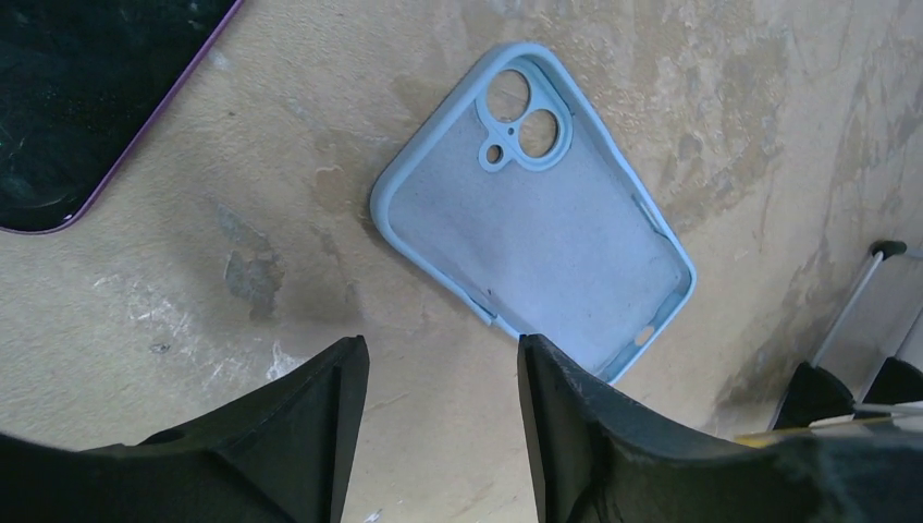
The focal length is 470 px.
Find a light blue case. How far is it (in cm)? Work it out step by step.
Location: (540, 234)
Edge pixels: (472, 309), (614, 143)
Apparent size = √((614 - 472)² + (309 - 143)²) = 218 px
Physical size ≈ 7.9 cm
Depth = focal length · physical size / apparent size = 470 · 7.9 / 218 = 17.0 cm
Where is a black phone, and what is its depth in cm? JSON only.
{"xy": [100, 57], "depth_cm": 9.6}
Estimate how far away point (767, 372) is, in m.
0.321
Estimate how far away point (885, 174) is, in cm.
28.5
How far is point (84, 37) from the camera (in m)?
0.094
